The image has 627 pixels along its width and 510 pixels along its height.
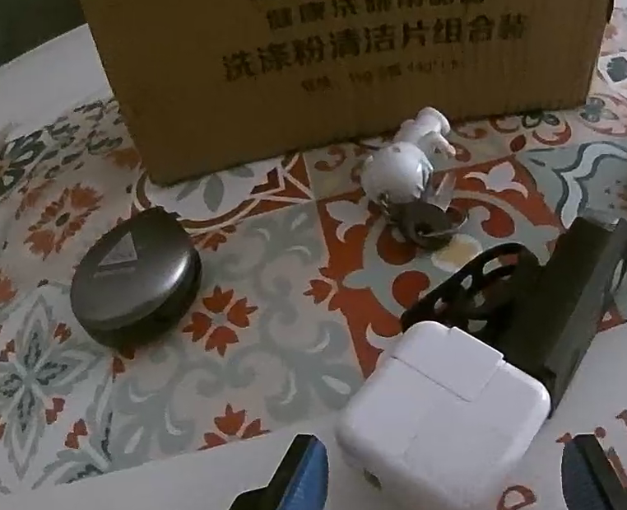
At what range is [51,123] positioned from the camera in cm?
35.7

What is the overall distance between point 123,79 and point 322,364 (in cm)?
14.7

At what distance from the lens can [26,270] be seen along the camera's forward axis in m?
0.24

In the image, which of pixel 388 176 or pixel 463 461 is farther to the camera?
pixel 388 176

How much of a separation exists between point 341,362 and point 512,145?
0.446 feet

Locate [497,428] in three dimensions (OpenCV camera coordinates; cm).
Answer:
(4.3, 4.1, 10.9)

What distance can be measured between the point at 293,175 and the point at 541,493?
0.17 metres

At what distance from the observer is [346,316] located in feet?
0.58

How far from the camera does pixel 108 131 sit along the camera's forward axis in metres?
0.32

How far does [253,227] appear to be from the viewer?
0.22m

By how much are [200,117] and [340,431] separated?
15.8 cm

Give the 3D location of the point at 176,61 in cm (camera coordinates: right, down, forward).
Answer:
(-6.2, -8.1, 20.0)

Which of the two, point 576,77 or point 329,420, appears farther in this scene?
point 576,77

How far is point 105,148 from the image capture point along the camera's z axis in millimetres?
300

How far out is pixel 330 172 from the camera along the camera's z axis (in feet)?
0.77

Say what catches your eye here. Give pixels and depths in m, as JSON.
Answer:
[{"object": "cardboard box", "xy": [350, 5], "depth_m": 0.191}, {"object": "white charger", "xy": [443, 423], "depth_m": 0.113}]

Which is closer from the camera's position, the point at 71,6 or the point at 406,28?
the point at 406,28

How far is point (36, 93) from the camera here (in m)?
0.42
